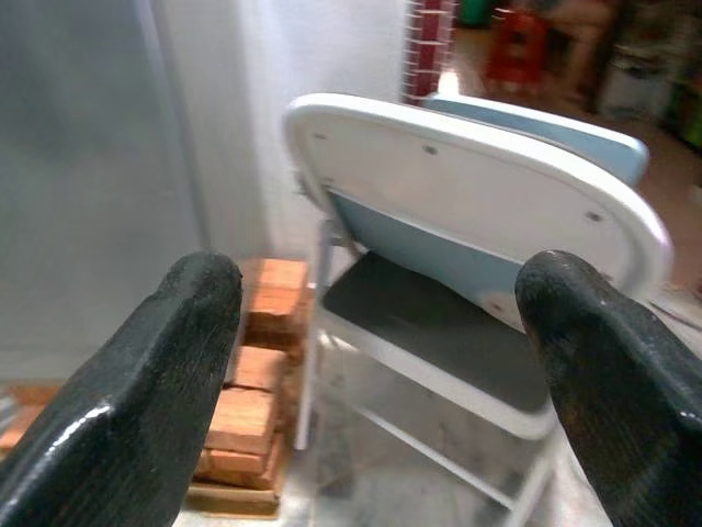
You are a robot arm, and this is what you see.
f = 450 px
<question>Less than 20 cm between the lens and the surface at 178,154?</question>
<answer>no</answer>
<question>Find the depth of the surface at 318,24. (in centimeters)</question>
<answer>about 81.4 cm</answer>
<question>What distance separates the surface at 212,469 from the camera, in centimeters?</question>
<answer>about 77.7 cm</answer>
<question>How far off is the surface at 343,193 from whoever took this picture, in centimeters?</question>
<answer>about 58.5 cm</answer>
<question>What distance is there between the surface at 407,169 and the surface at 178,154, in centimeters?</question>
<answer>about 27.6 cm</answer>
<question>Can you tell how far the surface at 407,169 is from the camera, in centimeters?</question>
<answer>about 46.6 cm</answer>
